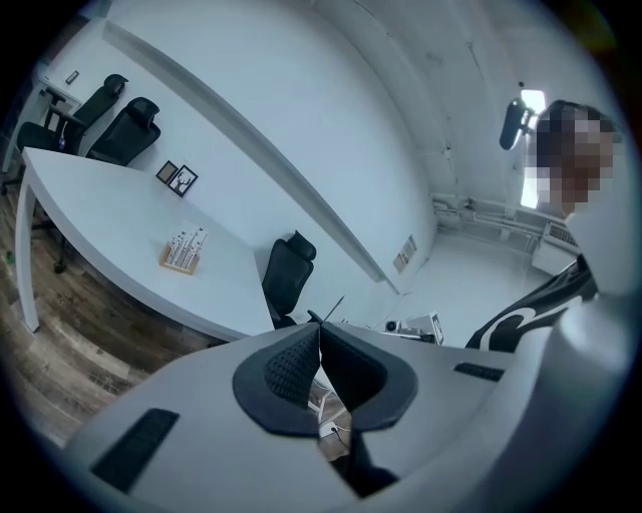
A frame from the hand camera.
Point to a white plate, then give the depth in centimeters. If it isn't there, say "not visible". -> not visible
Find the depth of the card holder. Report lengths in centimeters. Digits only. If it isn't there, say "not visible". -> 32
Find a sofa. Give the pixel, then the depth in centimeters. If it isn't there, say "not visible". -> not visible
